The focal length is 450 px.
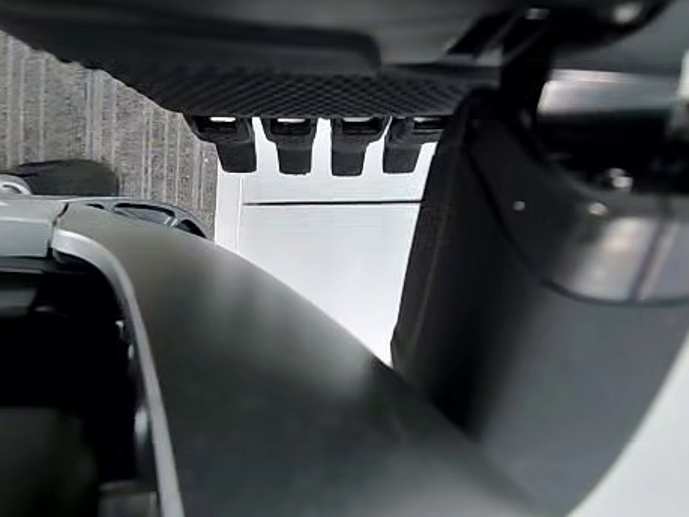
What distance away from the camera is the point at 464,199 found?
0.064m

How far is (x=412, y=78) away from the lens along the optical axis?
67 millimetres

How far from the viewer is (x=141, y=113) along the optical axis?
56.4cm

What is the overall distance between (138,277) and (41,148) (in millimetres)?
548

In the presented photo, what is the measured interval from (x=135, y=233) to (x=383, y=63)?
0.070m

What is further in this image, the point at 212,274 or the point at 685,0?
the point at 212,274

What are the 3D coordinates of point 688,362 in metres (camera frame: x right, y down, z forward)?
(0.132, 0.040, 0.175)

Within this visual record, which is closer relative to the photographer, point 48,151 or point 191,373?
point 191,373

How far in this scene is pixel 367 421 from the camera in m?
0.058

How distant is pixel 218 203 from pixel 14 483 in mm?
613

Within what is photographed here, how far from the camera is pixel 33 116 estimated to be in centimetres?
50.0

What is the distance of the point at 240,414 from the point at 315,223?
355 millimetres

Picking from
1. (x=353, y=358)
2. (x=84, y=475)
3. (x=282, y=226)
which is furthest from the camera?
(x=282, y=226)

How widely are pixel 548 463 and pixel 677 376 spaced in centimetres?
15.5

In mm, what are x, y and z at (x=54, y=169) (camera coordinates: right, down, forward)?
(-344, -106, 514)

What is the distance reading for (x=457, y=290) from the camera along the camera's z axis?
2.57 inches

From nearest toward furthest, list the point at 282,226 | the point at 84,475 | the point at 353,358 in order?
1. the point at 84,475
2. the point at 353,358
3. the point at 282,226

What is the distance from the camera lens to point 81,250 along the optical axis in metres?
0.099

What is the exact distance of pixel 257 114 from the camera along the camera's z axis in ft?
0.279

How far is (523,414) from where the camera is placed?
6.2 cm

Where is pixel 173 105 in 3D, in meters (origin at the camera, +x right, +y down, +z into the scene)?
(-0.032, -0.028, 0.081)

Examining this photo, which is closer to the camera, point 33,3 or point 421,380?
point 33,3

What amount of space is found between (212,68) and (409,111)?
3.4 cm
